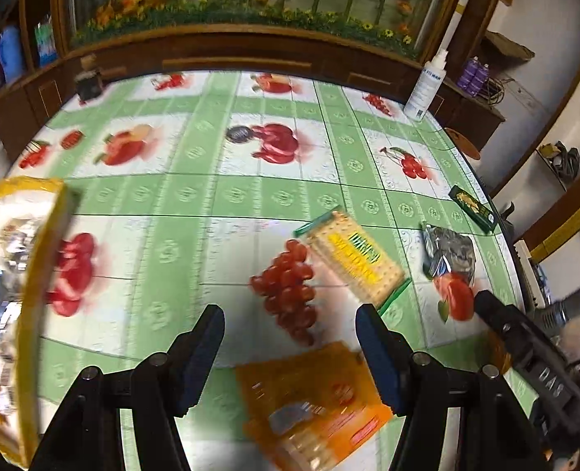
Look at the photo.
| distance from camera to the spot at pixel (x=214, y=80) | 39.5 cm. |
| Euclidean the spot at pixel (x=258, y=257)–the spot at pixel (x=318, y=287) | 5.8 cm. |
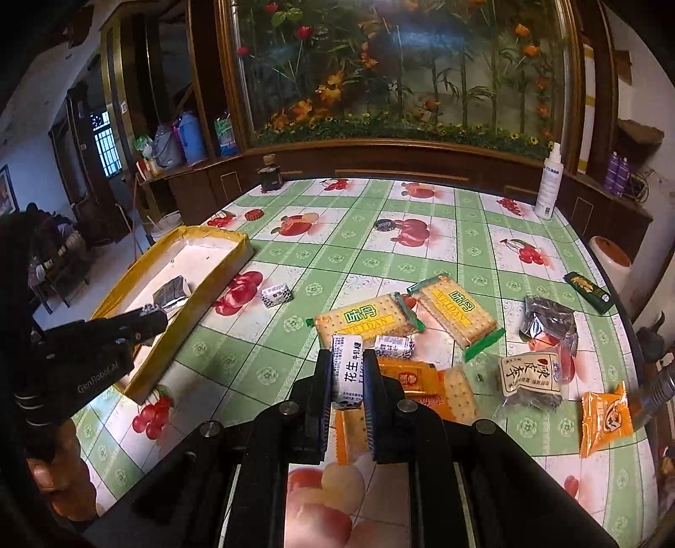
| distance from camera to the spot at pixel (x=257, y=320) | 29.7 cm. |
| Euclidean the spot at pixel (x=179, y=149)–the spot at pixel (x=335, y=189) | 154.7 cm. |
